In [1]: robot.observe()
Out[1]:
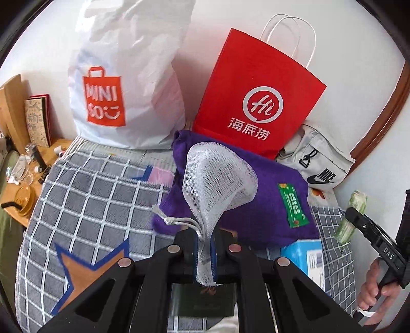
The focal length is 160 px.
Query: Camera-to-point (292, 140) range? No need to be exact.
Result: 37 centimetres
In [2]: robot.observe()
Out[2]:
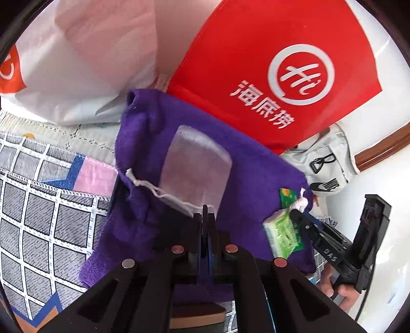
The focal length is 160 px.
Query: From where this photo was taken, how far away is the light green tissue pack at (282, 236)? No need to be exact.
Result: 20 centimetres
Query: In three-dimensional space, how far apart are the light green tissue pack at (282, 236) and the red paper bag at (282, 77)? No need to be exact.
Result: 21 centimetres
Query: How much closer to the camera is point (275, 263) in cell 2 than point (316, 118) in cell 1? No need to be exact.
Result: 33 centimetres
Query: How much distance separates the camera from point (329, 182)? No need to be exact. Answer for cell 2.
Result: 30 centimetres
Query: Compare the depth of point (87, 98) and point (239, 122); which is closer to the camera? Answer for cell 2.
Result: Point (87, 98)
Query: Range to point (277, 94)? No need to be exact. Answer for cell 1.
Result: 25 centimetres
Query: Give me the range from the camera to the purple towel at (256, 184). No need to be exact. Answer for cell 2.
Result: 24 centimetres
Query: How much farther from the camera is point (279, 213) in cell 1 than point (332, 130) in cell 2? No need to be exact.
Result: 11 centimetres
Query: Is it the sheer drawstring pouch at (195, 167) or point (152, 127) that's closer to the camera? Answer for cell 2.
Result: Point (152, 127)
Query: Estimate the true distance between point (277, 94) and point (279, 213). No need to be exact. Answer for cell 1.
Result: 25 centimetres
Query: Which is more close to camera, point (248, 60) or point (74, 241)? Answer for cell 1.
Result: Point (74, 241)
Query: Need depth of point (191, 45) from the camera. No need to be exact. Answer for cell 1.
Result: 26 centimetres
